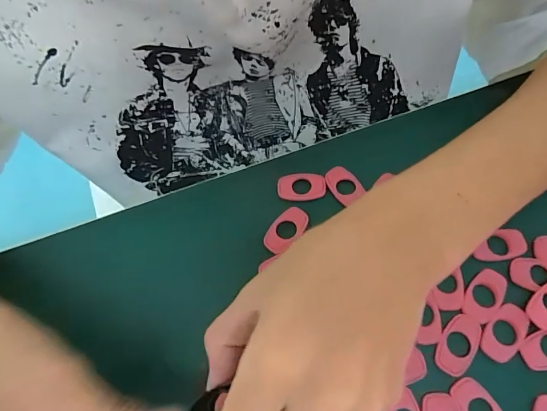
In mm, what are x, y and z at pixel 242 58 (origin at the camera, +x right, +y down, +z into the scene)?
(-22, -108, 277)

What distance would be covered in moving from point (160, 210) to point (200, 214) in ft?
0.095

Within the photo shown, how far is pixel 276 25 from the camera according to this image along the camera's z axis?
0.242 metres

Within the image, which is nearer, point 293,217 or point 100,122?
point 293,217

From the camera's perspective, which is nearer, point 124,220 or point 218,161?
point 124,220

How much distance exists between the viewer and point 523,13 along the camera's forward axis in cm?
23.9

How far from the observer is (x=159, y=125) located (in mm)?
301

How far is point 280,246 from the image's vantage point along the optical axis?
242mm

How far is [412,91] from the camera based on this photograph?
275mm

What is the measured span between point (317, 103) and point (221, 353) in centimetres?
21.6

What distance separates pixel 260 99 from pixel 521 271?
0.758 feet

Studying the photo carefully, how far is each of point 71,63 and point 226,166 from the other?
5.78 inches

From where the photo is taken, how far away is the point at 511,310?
20.8 cm

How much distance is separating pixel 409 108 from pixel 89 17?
22.4 cm

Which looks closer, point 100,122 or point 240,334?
point 240,334

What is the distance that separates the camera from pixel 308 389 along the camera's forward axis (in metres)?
0.127

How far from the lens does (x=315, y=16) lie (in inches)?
10.44

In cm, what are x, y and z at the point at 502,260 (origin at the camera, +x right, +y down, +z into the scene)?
(13.9, 3.3, 22.4)

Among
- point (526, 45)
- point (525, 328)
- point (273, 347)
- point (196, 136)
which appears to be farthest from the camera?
point (196, 136)

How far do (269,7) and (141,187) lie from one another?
7.28 inches

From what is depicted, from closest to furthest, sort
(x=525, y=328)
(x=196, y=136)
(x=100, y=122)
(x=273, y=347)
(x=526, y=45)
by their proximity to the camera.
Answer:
(x=273, y=347) → (x=525, y=328) → (x=526, y=45) → (x=100, y=122) → (x=196, y=136)

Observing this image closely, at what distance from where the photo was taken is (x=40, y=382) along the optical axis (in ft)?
0.489

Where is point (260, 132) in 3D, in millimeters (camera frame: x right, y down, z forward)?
(-11, -65, 342)
